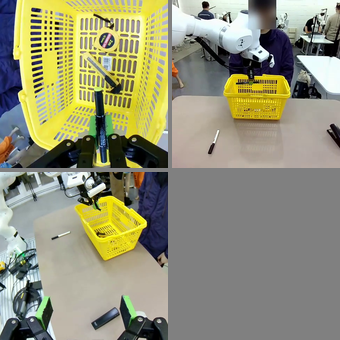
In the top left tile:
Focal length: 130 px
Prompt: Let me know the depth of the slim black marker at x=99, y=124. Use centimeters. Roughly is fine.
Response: 13 centimeters

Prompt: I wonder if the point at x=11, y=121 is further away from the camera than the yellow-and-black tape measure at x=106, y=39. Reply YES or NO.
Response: YES

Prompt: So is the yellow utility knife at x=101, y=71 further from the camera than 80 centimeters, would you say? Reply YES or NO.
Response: NO

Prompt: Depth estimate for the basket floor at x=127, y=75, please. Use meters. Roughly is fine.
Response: 0.33 meters

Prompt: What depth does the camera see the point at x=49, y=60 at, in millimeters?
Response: 275 millimeters

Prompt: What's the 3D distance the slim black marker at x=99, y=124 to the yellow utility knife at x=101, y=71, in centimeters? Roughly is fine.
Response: 22 centimeters

